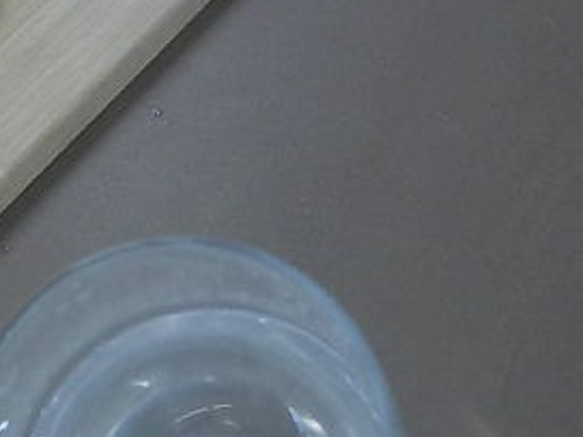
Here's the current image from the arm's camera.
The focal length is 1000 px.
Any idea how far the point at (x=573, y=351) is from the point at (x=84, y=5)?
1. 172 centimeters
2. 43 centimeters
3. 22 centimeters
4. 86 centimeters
3
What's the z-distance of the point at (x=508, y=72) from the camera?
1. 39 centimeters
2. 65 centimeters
1
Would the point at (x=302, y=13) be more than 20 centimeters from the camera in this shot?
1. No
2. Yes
2
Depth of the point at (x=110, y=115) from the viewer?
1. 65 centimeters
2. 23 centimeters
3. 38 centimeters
3
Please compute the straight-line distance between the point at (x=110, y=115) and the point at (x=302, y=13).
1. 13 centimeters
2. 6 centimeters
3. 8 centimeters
3
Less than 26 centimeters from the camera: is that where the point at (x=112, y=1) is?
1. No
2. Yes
1
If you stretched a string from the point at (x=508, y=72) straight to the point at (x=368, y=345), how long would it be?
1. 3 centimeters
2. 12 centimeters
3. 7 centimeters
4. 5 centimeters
2
